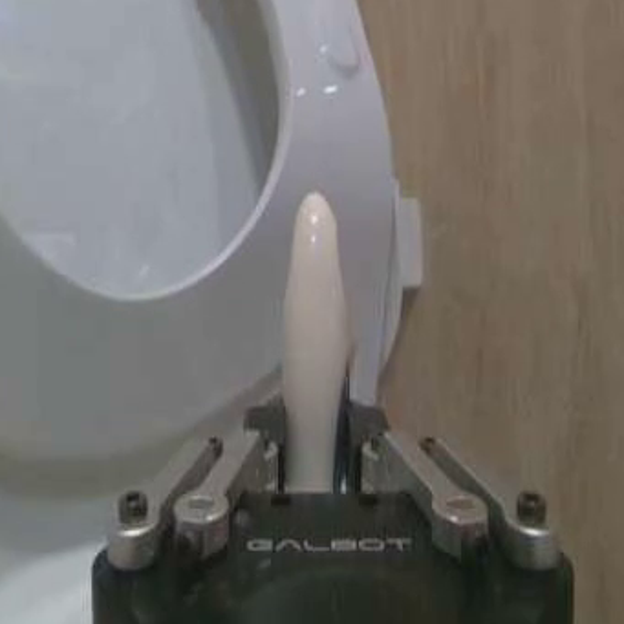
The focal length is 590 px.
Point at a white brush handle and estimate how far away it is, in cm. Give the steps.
Position in the image: (315, 357)
Endpoints: (285, 342), (351, 344)
Size in pixels = sqrt((351 - 285)^2 + (344 - 342)^2) = 66 px
Actual size ≈ 2.2 cm
Depth = focal length * actual size / size in pixels = 590 * 2.2 / 66 = 19.7 cm
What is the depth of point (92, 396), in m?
0.296
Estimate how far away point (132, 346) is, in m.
0.307
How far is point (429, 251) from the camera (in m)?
0.825
